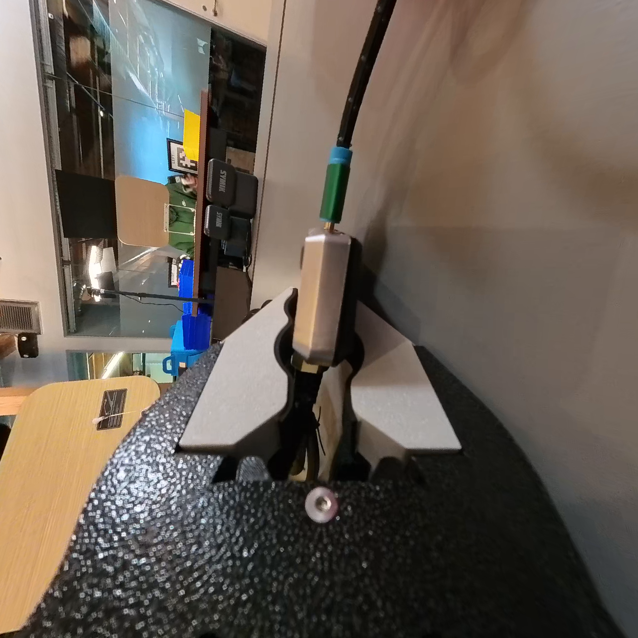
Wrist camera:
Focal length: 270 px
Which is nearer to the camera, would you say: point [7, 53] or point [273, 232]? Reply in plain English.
Weighing point [7, 53] against point [273, 232] for camera distance, the nearer is point [273, 232].

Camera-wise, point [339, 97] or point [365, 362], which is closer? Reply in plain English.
Depth-wise, of point [339, 97] and point [365, 362], the nearer is point [365, 362].

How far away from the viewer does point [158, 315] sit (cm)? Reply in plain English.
Point [158, 315] lies at roughly 374.8 centimetres from the camera.

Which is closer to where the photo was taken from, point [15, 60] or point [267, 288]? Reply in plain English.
Comparing point [15, 60] with point [267, 288], the nearer to the camera is point [267, 288].

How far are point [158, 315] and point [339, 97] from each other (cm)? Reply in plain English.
Between point [158, 315] and point [339, 97], the distance is 421.7 centimetres.

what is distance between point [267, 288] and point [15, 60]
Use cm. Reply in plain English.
The estimated distance from point [15, 60] to point [267, 288] is 420.4 centimetres.

